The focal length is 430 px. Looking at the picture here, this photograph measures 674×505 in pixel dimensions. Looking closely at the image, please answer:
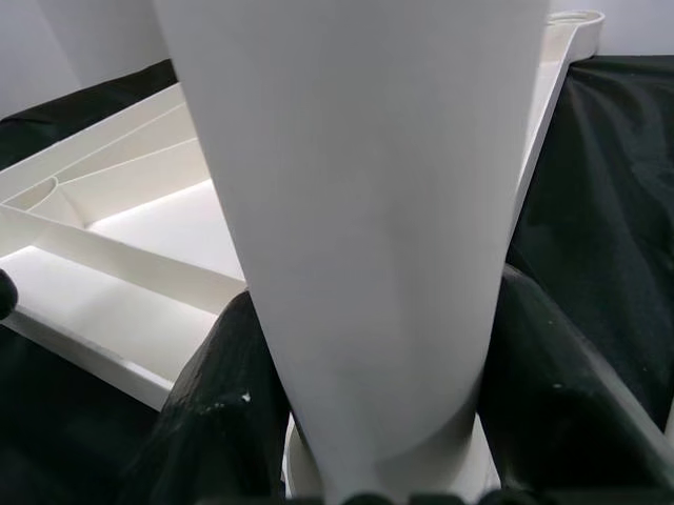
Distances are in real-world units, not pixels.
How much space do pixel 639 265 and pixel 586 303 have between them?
0.047 metres

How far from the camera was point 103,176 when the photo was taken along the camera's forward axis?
0.282 m

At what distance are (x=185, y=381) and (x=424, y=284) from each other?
3.6 centimetres

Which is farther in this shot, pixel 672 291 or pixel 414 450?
pixel 672 291

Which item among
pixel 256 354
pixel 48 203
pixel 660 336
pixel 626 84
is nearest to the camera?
pixel 256 354

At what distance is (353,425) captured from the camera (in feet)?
0.211

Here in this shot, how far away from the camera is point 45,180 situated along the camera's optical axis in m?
0.277

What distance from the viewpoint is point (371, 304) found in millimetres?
54

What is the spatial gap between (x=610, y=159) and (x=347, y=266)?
33.7 cm

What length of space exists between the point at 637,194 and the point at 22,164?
0.402 metres

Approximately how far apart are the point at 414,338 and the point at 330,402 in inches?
0.68

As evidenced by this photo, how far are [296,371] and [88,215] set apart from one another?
0.281 meters

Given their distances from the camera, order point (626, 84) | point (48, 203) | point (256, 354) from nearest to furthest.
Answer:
point (256, 354), point (48, 203), point (626, 84)

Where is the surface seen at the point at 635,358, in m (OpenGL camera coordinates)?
(0.118, -0.044, -0.167)

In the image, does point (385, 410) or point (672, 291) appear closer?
point (385, 410)

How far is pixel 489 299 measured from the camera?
59 millimetres

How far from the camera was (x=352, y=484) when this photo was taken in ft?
0.235

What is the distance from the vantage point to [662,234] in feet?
0.770

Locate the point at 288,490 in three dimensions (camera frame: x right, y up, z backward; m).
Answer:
(-0.009, -0.045, -0.077)

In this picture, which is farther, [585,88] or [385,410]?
[585,88]

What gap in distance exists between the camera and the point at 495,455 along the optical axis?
2.51 inches

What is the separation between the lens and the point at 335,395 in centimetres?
6.2

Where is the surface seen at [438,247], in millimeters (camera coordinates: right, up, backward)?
(12, 0, -52)
